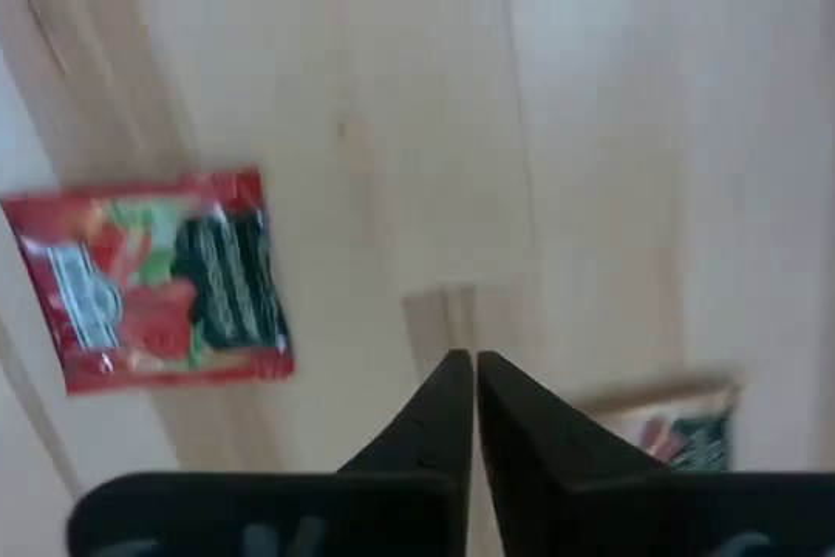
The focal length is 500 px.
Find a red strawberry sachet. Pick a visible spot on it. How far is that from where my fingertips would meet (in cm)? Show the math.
Where the fingertips would meet: pixel (474, 366), depth ≈ 10.9 cm
Red strawberry sachet: pixel (147, 252), depth ≈ 14.8 cm
Ahead = object depth − fingertip depth = 14.8 − 10.9 = 3.9 cm
Right of the fingertips ≈ -9.3 cm
Down from the fingertips ≈ -2.7 cm
Straight-line distance = √(ahead² + right² + down²) = √(3.9² + (-9.3)² + (-2.7)²) = 10.4 cm
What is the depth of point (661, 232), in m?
0.150
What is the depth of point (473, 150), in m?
0.142
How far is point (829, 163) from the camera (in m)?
0.144
